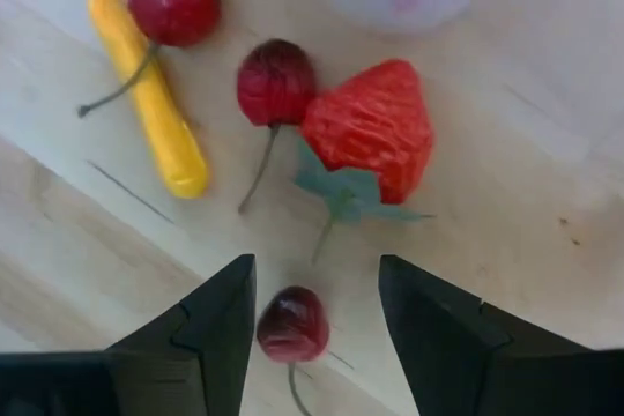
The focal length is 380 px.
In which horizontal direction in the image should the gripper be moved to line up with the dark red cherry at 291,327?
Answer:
left
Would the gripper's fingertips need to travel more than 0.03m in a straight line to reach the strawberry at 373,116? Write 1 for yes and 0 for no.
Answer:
1
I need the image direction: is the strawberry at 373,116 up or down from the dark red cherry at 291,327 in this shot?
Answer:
up
